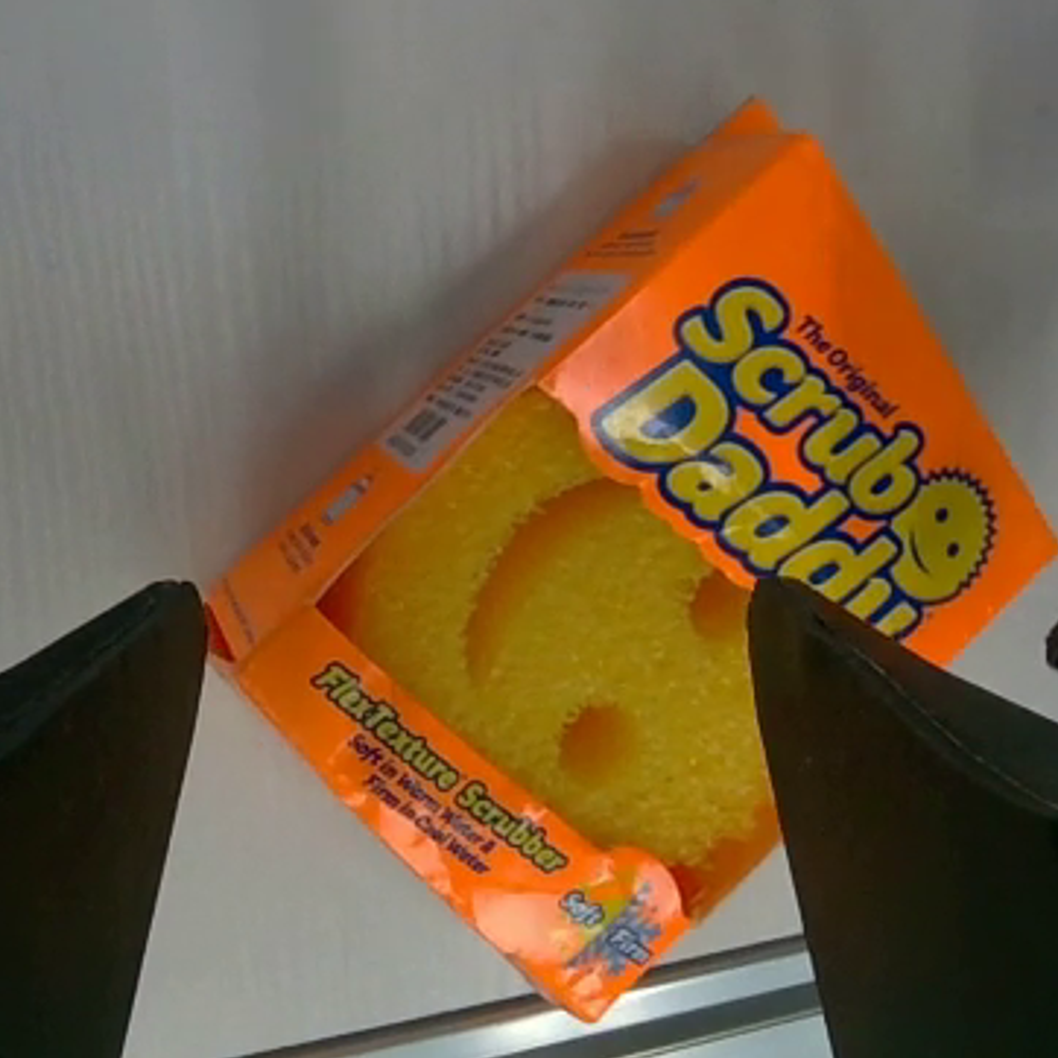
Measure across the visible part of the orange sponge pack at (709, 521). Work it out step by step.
Physical size ≈ 13.1 cm
Edge pixels: (375, 827), (923, 326)
Size in the image = √((923 - 375)² + (827 - 326)²) = 742 px
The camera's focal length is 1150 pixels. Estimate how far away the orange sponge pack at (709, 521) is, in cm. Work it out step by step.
Distance from the camera = focal length × physical size / size in the image = 1150 × 13.1 / 742 = 20.3 cm
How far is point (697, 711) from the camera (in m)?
0.21
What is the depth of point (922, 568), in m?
0.22
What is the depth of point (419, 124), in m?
0.21
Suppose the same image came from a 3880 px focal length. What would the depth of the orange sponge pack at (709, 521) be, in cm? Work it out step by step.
Distance from the camera = focal length × physical size / size in the image = 3880 × 13.1 / 742 = 68.5 cm
